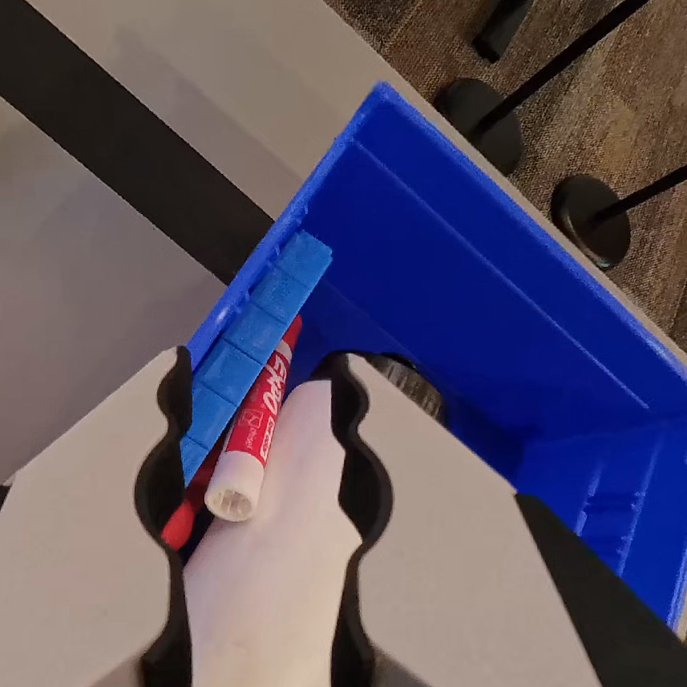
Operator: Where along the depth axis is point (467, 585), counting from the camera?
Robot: 7.8 cm
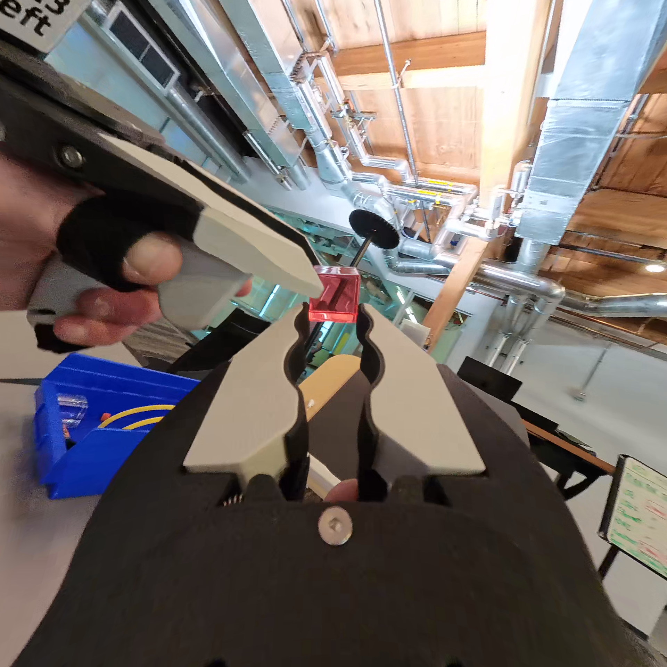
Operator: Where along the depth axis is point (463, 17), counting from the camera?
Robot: 194.4 cm
